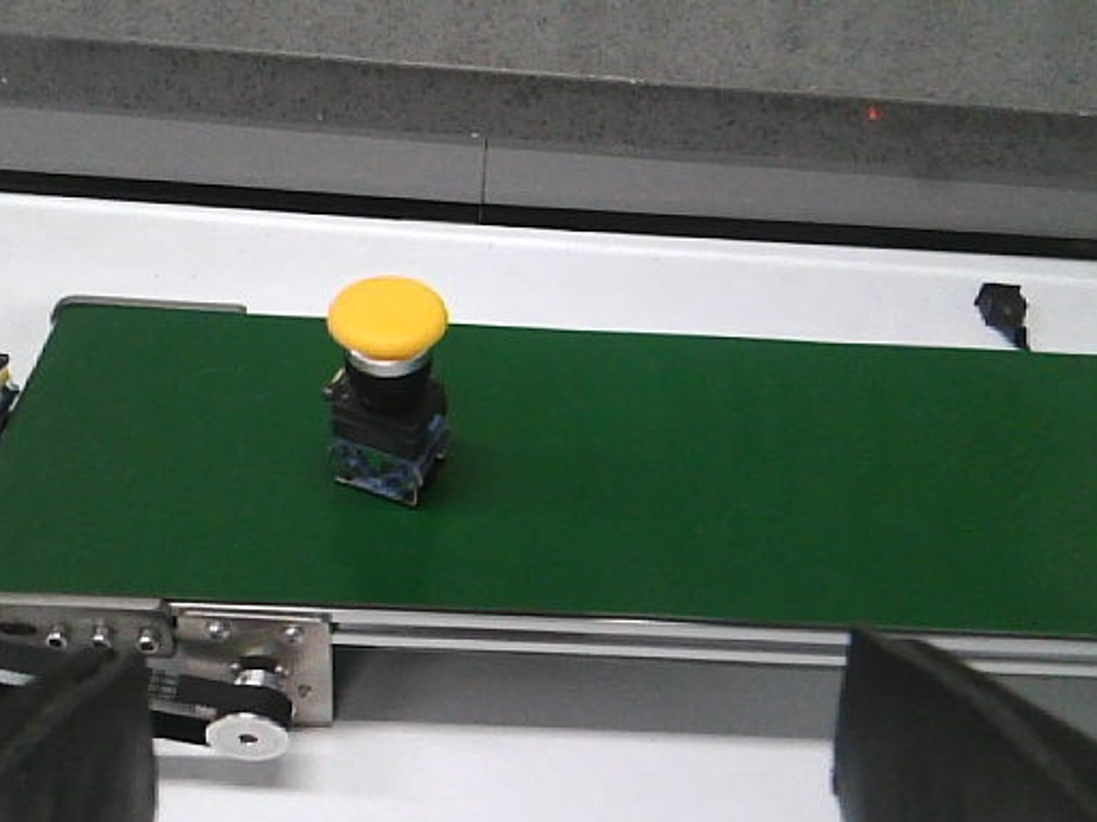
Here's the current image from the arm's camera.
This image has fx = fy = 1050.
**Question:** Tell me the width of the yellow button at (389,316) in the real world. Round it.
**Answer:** Approx. 4 cm.

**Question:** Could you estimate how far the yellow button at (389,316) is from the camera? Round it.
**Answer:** Approx. 32 cm.

